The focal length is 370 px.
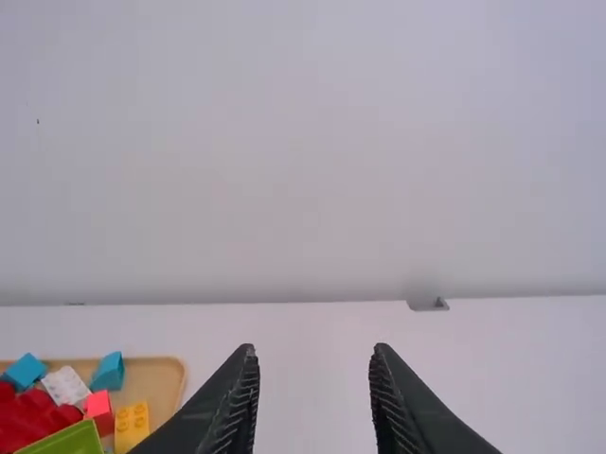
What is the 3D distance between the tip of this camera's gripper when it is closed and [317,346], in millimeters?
436

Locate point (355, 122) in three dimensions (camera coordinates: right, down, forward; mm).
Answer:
(63, -153, 522)

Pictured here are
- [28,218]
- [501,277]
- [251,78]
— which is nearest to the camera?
[251,78]

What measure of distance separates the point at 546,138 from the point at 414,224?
233 mm

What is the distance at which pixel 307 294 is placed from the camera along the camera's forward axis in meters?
0.633

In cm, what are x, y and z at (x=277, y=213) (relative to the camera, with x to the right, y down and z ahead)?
(-5.1, -2.7, 57.2)

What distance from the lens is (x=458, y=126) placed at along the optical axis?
1.752ft

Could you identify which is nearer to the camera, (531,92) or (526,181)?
(531,92)

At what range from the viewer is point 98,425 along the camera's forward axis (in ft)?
1.215

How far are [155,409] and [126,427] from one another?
48 millimetres

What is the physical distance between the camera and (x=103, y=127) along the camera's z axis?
0.501m

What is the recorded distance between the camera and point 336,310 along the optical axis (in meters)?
0.588

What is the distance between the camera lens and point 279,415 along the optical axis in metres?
0.409

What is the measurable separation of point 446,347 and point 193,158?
448 millimetres

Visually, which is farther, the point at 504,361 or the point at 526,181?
the point at 526,181

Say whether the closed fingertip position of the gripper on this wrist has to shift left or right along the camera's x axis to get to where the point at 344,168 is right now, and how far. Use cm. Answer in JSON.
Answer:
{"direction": "right", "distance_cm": 4.8}

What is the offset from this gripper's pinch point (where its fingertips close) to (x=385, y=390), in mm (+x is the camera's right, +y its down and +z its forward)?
(16, 0, -15)

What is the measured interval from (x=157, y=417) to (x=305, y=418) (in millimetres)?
162

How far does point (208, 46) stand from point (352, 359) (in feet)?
1.470

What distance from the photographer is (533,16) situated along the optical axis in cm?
48.0

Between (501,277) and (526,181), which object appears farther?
(501,277)

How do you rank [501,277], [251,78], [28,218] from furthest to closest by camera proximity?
[501,277] > [28,218] > [251,78]

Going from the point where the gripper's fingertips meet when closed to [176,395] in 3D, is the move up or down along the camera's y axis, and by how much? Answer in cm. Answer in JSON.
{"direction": "down", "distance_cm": 15.8}

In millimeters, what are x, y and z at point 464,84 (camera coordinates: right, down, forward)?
(213, -203, 510)

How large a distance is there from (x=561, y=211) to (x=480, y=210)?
0.466ft

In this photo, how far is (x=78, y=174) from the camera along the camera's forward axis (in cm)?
52.5

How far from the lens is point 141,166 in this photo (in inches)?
20.77
